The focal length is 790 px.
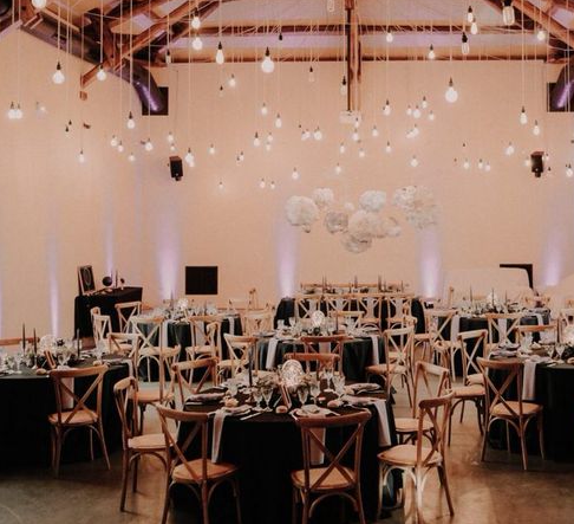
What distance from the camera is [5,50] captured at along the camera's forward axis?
11.1m

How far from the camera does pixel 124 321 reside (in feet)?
42.8

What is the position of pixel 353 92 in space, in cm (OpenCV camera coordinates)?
(134, -339, 1575)

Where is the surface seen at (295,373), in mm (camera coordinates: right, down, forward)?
(58, 783, 5683)

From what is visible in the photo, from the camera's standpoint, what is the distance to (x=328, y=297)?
12621 millimetres

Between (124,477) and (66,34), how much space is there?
344 inches

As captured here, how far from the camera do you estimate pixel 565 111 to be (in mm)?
16384

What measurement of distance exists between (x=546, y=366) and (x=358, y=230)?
444cm

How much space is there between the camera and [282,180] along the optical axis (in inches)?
647

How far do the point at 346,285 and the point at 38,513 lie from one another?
1085cm

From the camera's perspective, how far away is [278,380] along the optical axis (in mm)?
5896

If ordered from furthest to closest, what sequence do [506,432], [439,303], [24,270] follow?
[439,303]
[24,270]
[506,432]

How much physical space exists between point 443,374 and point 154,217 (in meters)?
11.2

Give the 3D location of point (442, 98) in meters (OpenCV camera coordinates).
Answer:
(3.21, -3.38, 16.40)

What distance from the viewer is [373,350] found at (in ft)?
30.9

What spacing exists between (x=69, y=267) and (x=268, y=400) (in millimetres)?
8420

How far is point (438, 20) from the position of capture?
15.5 meters

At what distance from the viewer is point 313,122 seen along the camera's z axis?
16435 mm

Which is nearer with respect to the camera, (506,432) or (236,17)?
(506,432)

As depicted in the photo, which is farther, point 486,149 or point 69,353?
point 486,149

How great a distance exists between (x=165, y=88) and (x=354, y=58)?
407 centimetres

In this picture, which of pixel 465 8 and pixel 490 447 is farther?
pixel 465 8

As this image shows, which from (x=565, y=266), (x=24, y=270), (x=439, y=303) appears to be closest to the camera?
(x=24, y=270)
